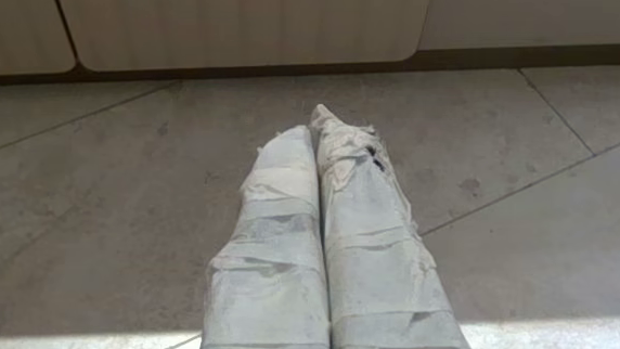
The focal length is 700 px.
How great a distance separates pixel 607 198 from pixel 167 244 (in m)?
0.518

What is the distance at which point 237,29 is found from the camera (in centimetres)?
82.2

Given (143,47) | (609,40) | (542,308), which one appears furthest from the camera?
(609,40)

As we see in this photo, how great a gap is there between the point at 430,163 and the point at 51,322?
476 mm

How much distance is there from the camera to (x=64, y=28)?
799mm

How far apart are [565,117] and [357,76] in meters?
0.268

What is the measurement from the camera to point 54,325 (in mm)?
736

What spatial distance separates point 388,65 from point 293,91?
13.3 cm

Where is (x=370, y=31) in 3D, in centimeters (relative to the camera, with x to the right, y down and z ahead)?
(7.0, -17.0, 84.3)

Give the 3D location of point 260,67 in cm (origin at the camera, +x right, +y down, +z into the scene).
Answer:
(-6.7, -14.3, 93.5)

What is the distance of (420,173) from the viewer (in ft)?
2.811

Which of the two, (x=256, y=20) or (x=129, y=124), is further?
(x=129, y=124)

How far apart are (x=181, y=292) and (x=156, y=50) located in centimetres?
29.4

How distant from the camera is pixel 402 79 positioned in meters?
0.935

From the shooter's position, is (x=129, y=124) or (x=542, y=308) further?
(x=129, y=124)

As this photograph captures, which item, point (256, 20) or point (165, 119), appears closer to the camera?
point (256, 20)

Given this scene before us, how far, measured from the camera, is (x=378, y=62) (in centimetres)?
94.5

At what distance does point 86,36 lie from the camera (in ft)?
2.657

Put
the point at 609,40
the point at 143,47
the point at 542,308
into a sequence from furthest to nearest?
the point at 609,40, the point at 143,47, the point at 542,308

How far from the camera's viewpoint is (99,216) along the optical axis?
0.809 m

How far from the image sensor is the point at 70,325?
0.737m

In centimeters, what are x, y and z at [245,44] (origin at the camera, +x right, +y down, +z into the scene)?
(-7.9, -15.7, 84.6)

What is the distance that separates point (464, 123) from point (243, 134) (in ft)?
0.915
